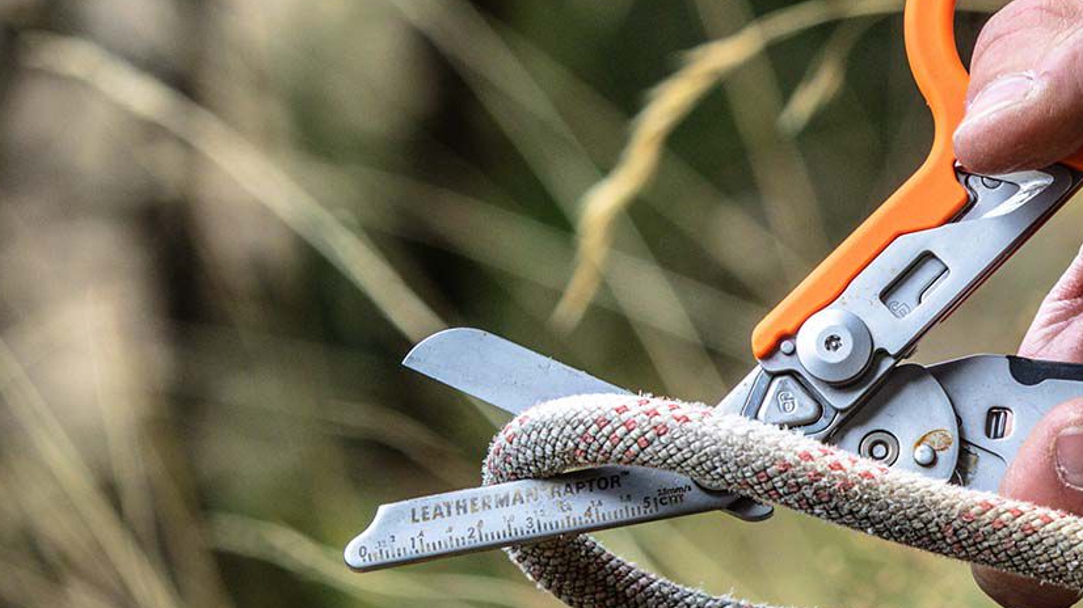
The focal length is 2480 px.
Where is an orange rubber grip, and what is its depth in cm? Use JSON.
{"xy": [953, 80], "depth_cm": 38.5}
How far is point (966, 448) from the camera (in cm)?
37.4
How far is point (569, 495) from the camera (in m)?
0.349
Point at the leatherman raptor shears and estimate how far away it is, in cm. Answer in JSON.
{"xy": [893, 296], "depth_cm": 37.0}
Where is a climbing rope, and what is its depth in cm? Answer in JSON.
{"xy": [902, 524], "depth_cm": 34.7}
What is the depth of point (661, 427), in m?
0.341
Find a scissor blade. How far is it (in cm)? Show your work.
Pixel: (519, 514)
Endpoints: (346, 548), (716, 494)
Size in the image = √((716 − 346)² + (548 − 494)²) = 374 px
Actual size ≈ 5.2 cm
Distance from the camera = focal length × actual size ÷ size in the image = 2480 × 5.2 ÷ 374 = 34.5 cm
